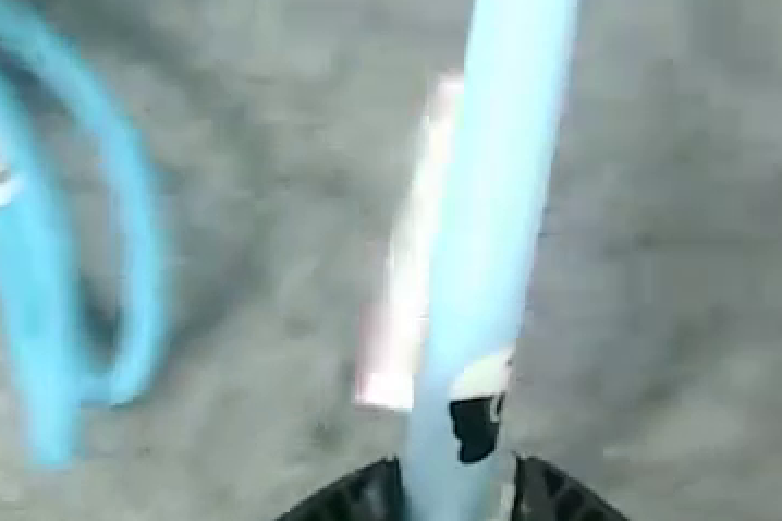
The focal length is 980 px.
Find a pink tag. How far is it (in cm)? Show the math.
Location: (395, 325)
Opposite edges: (379, 406), (445, 75)
Size in pixels = √((445 − 379)² + (406 − 75)²) = 338 px
True size ≈ 6.7 cm
Depth = focal length × true size / size in pixels = 980 × 6.7 / 338 = 19.4 cm
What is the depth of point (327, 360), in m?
0.198
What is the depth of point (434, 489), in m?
0.125
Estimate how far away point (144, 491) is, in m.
0.201
